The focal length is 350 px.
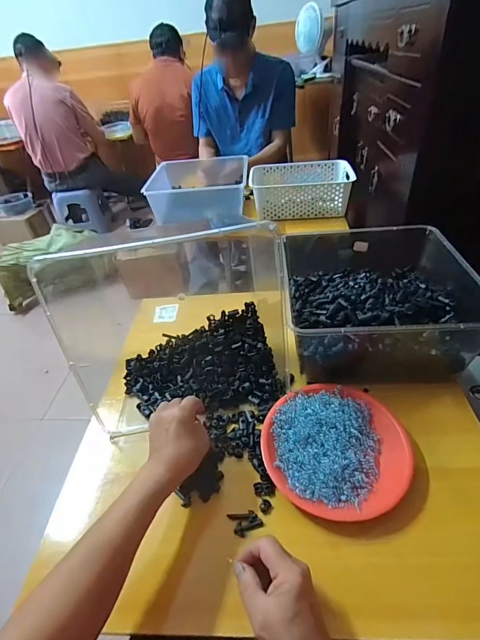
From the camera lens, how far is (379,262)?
1059 millimetres

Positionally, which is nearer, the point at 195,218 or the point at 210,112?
the point at 195,218

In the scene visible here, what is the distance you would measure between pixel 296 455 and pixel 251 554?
0.471ft

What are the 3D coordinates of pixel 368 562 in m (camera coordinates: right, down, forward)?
(0.148, 0.280, 0.399)

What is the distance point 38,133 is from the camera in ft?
6.901

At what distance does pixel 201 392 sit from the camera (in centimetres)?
57.0

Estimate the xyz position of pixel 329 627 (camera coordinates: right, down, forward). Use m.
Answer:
(0.088, 0.302, 0.339)

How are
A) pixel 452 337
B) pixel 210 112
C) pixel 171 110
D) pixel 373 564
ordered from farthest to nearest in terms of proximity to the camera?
pixel 171 110 > pixel 210 112 > pixel 452 337 > pixel 373 564

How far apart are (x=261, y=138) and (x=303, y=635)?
160.3 cm

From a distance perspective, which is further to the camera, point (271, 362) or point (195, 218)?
point (195, 218)

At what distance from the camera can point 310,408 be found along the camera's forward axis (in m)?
0.513

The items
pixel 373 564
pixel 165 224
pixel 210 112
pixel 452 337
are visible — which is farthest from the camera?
pixel 210 112

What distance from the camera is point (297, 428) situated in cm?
49.5

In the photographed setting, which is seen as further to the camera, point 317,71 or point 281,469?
point 317,71

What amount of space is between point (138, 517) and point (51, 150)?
2412mm

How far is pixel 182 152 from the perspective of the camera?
217.9 centimetres

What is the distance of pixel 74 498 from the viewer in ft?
1.583

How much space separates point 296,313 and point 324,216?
57.7cm

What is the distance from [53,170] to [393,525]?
2.577 meters

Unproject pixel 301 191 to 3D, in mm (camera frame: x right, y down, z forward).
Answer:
(189, -391, 1054)

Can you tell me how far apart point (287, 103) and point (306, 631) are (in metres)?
1.649

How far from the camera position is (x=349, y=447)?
0.474 metres

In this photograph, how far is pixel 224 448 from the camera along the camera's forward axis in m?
0.508
